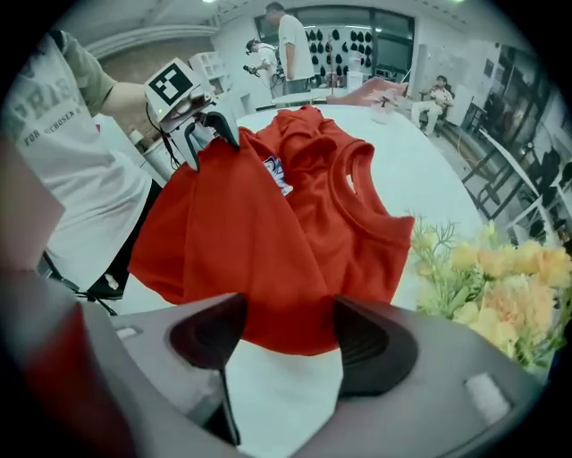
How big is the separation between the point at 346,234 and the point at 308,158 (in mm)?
121

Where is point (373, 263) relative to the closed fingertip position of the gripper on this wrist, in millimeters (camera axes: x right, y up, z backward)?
(96, 19, -16)

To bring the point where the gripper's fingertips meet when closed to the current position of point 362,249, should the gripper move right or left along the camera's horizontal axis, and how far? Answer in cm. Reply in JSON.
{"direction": "right", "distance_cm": 8.8}

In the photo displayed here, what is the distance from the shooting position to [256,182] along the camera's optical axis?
182mm

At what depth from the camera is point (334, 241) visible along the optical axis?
134mm

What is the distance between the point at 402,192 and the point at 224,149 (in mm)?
324

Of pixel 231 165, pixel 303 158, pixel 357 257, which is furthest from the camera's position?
pixel 231 165

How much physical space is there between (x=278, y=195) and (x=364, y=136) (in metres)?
0.25

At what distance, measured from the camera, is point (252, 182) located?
184 mm

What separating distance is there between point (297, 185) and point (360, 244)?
0.349 ft

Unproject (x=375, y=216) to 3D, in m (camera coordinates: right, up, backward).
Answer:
(0.102, 0.016, -0.136)

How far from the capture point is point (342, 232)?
5.42 inches

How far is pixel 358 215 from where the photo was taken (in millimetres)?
141

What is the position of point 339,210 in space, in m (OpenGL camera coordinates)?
(0.062, 0.022, -0.149)

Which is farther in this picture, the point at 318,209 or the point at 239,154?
the point at 239,154

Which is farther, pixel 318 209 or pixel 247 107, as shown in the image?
pixel 247 107

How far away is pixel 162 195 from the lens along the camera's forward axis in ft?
0.76

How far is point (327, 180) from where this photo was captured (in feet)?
0.55

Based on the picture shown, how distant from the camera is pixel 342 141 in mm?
197

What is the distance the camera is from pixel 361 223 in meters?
0.14

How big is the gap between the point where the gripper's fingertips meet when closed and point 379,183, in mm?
193

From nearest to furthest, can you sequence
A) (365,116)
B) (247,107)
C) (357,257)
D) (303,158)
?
(357,257)
(303,158)
(365,116)
(247,107)

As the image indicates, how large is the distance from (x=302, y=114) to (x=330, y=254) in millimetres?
288

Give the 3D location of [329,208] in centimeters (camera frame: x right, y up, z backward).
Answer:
(5.1, 2.4, -15.2)

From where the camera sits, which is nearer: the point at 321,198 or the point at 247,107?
the point at 321,198

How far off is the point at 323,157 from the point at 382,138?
7.04 inches
